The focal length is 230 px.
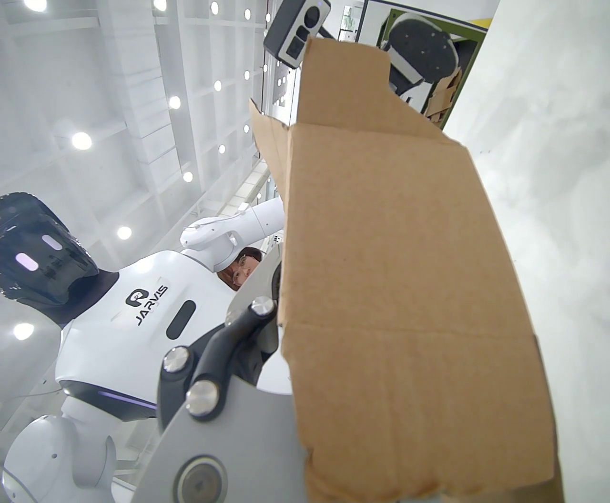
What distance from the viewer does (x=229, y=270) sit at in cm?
99.8

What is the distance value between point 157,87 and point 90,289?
5211mm

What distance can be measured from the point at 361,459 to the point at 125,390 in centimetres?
41.4

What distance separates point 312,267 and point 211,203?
6.417 metres

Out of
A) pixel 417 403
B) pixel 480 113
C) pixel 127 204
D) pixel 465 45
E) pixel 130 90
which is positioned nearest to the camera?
pixel 417 403

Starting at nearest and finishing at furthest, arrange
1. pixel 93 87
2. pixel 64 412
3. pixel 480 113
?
pixel 64 412, pixel 480 113, pixel 93 87

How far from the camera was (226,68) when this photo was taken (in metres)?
5.199

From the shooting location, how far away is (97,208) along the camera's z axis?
388.3 centimetres

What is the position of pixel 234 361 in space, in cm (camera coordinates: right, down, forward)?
(-1.8, 3.6, 6.8)

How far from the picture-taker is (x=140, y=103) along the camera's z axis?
3903 millimetres

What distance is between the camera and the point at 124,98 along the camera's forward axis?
3.677m

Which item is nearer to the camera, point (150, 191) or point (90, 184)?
point (90, 184)

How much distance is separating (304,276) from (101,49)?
513.1cm

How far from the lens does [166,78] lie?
4313mm

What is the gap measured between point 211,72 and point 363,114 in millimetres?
6356

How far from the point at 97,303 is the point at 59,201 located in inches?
174.32

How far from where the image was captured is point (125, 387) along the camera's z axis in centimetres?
31.8

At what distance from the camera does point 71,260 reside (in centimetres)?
41.5

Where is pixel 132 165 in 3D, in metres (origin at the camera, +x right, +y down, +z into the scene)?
(-3.086, -1.446, 4.229)

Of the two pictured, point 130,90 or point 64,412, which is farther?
point 130,90

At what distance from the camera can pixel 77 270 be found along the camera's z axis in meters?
0.421

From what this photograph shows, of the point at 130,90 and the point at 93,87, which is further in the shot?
the point at 130,90

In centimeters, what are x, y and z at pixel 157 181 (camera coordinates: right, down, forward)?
(-284.3, -124.0, 462.3)
